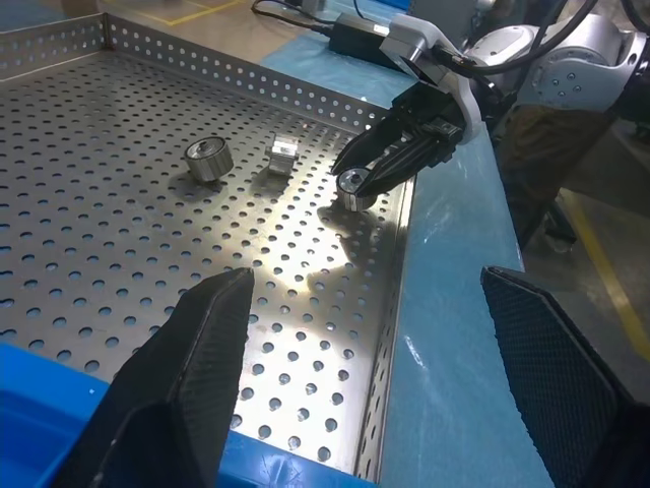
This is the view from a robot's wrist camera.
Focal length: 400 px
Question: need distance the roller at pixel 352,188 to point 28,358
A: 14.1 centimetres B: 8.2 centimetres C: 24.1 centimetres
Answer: C

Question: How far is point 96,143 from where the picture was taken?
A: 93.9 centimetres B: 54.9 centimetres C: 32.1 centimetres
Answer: C

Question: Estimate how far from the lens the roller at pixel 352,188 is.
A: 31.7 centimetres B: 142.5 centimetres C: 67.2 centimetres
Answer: A

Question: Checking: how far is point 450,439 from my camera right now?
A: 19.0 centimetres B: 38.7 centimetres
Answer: A

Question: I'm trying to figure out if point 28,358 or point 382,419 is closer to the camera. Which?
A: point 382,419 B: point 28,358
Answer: B

